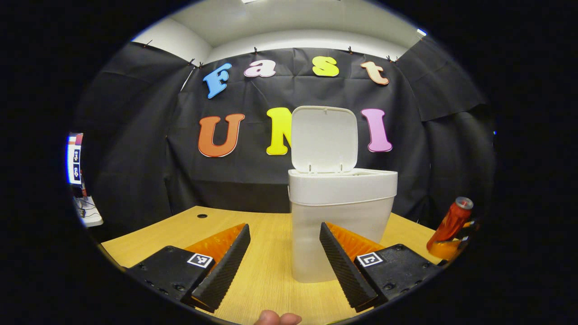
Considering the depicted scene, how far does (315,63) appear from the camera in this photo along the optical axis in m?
0.73

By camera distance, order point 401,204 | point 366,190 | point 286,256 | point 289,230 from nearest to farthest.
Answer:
point 366,190, point 286,256, point 289,230, point 401,204

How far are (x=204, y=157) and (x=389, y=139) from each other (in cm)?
107.2

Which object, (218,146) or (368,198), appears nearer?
(368,198)

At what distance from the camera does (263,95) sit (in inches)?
29.30

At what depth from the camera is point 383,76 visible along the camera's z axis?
2.164ft

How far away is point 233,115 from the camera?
2.417 ft

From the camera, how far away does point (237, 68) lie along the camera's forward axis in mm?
741

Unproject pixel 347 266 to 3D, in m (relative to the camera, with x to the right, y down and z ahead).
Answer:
(0.040, 0.076, 0.067)

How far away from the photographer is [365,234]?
0.661ft

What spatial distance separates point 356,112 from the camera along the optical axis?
0.70 metres

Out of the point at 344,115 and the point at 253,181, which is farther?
the point at 253,181

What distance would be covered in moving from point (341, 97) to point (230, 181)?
83.7cm

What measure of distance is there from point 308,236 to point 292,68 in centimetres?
100.0

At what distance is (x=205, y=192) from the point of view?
724 mm

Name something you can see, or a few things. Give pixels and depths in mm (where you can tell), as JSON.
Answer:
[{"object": "white bin", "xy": [344, 222], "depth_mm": 194}, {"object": "can", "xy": [451, 221]}, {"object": "wooden table", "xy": [180, 225], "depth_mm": 423}]

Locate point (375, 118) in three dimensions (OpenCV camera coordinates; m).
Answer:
(0.505, -0.306, 0.677)

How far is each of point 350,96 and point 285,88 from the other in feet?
1.29
